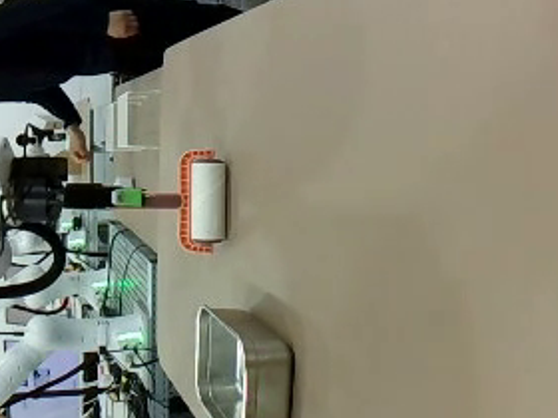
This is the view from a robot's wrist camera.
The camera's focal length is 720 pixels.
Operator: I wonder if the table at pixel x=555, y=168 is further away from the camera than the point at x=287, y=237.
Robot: No
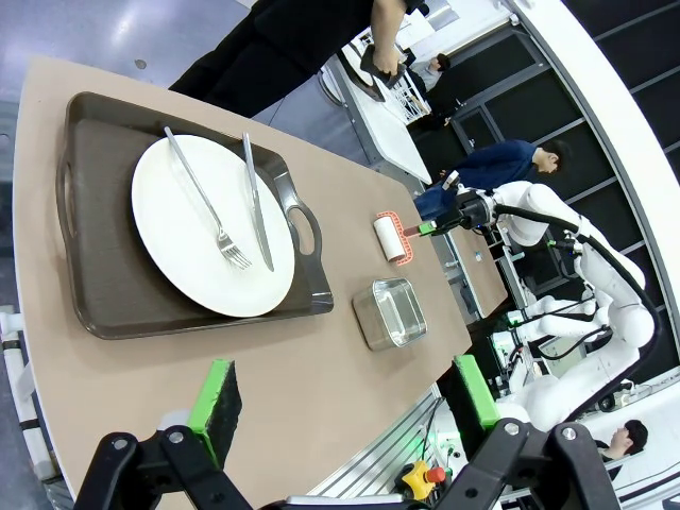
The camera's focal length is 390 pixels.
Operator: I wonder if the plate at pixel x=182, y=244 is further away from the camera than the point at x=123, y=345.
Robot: Yes
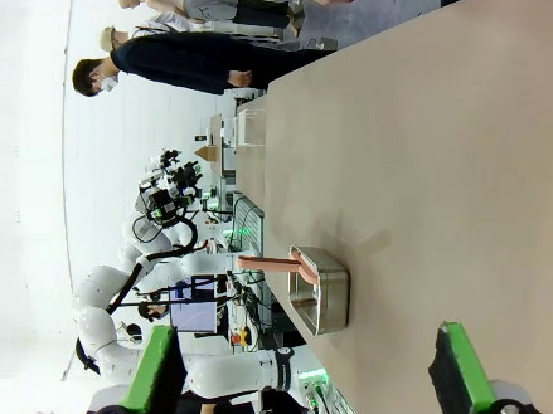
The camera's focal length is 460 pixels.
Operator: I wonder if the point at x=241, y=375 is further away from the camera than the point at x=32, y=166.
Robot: No
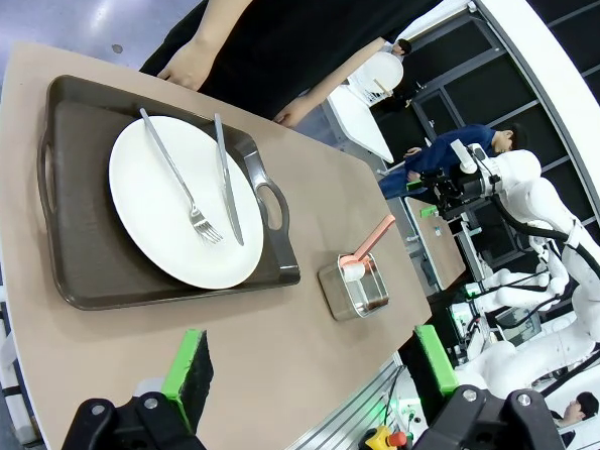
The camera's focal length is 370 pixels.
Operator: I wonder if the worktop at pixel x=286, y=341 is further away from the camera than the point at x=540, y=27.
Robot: No
